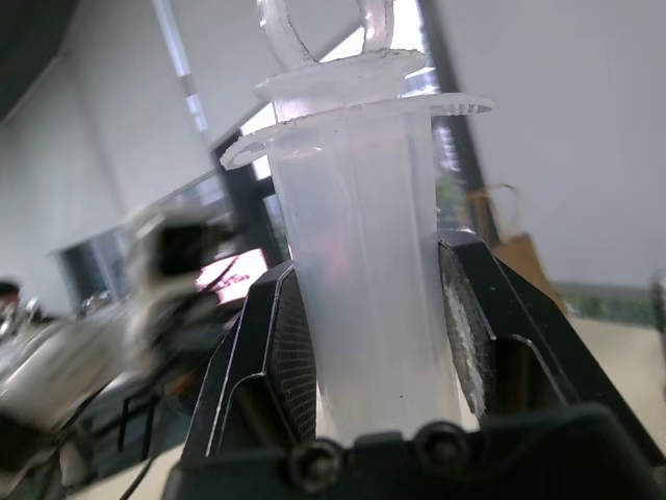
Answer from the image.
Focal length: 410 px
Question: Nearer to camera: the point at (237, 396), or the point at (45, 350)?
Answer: The point at (237, 396)

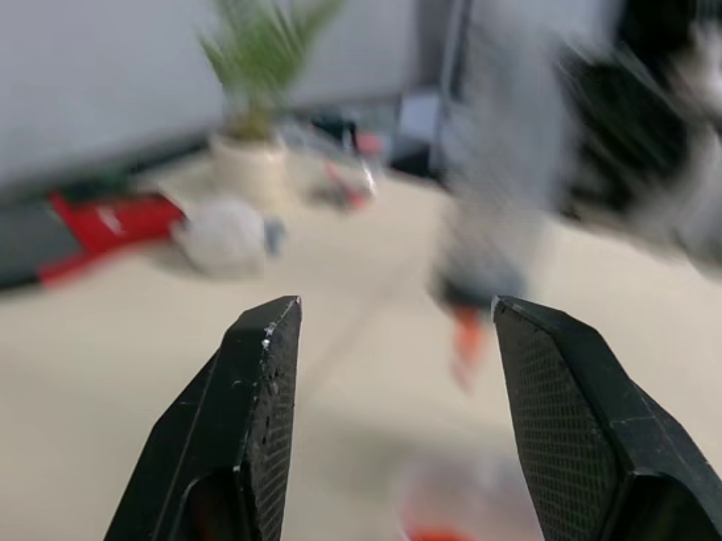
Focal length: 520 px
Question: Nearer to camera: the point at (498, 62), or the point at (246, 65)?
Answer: The point at (498, 62)

